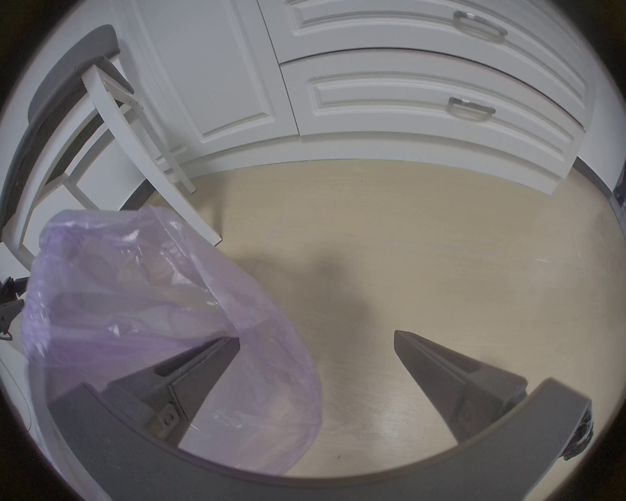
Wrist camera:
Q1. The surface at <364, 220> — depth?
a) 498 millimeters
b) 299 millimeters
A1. b) 299 millimeters

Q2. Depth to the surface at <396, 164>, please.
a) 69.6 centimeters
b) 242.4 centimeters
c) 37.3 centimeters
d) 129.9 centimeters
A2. c) 37.3 centimeters

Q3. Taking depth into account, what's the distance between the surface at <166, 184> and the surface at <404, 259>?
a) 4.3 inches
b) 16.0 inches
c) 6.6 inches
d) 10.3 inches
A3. b) 16.0 inches

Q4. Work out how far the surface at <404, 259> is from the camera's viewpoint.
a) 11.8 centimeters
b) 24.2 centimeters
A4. b) 24.2 centimeters

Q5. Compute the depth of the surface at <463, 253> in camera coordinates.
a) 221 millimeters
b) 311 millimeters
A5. a) 221 millimeters

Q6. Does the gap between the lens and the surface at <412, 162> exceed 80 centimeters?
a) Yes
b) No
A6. b) No

